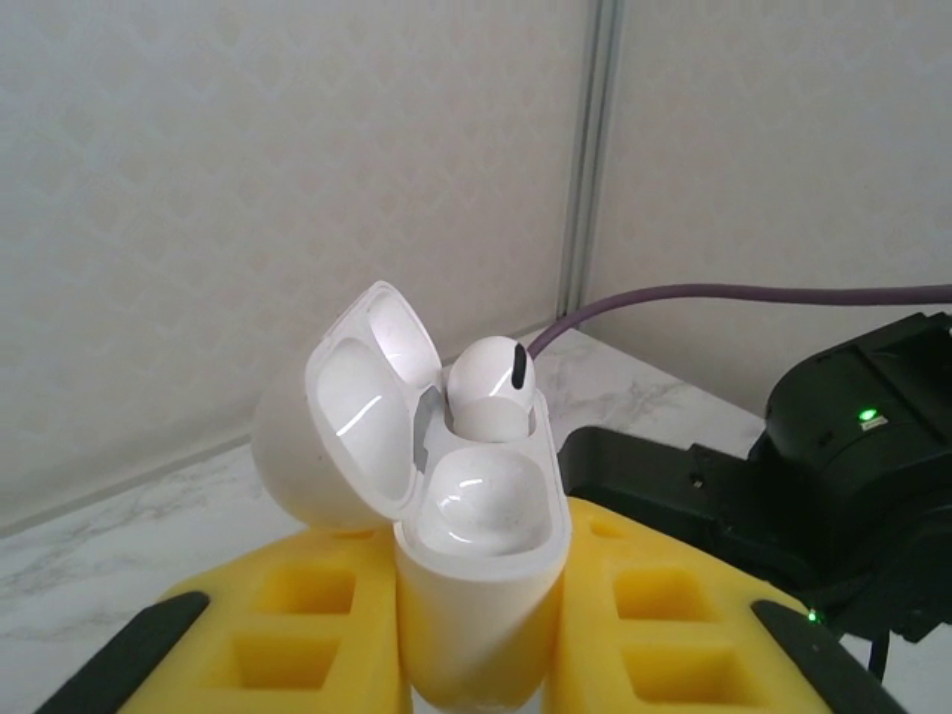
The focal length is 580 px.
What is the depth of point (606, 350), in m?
0.859
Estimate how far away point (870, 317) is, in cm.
65.0
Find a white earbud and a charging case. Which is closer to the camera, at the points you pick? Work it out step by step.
White earbud: pixel (491, 386), depth ≈ 9.4 cm
Charging case: pixel (359, 449), depth ≈ 6.5 cm
Compare the depths: 6.5 < 9.4
Closer to the camera: charging case
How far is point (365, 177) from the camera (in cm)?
64.3
